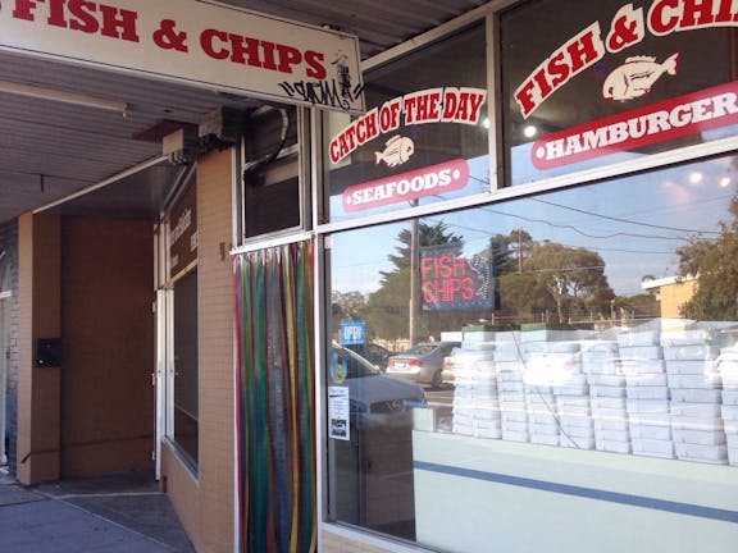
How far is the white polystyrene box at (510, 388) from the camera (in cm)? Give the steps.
Edges: (497, 388), (524, 387)
True size ~ 12.9 cm
Size in pixels = sqrt((524 - 497)**2 + (388 - 387)**2) = 27 px
Focal length ~ 790 px
Depth = focal length * true size / size in pixels = 790 * 12.9 / 27 = 377.4 cm
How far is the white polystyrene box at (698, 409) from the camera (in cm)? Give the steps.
Edges: (670, 409), (720, 410)
True size ~ 20.3 cm
Size in pixels = sqrt((720 - 670)**2 + (410 - 409)**2) = 50 px
Depth = focal length * true size / size in pixels = 790 * 20.3 / 50 = 320.7 cm
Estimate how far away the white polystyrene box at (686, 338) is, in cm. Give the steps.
Edges: (660, 339), (712, 337)
True size ~ 20.9 cm
Size in pixels = sqrt((712 - 660)**2 + (339 - 337)**2) = 52 px
Depth = focal length * true size / size in pixels = 790 * 20.9 / 52 = 317.5 cm
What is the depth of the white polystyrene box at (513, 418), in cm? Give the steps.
Edges: (500, 417), (527, 417)
True size ~ 12.9 cm
Size in pixels = 527 - 500 = 27 px
Depth = focal length * true size / size in pixels = 790 * 12.9 / 27 = 377.4 cm
